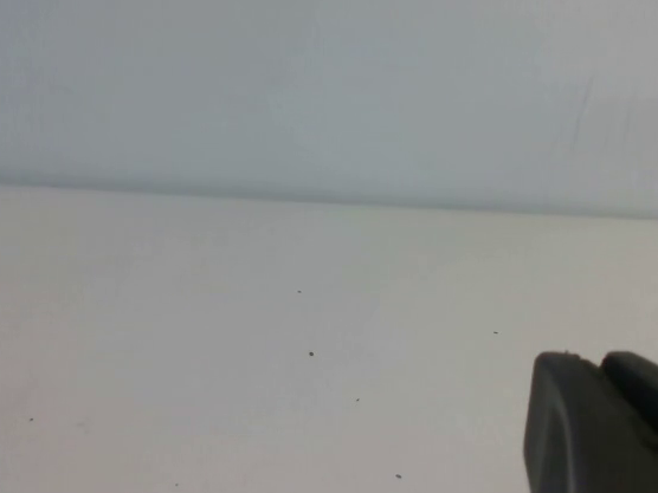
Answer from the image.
Point (373, 115) is at a depth of 0.736 m.
As far as I can tell, the pale wall at pixel (323, 69) is 0.717 m from the camera.
The distance from the camera to point (57, 378) is 0.452 m.
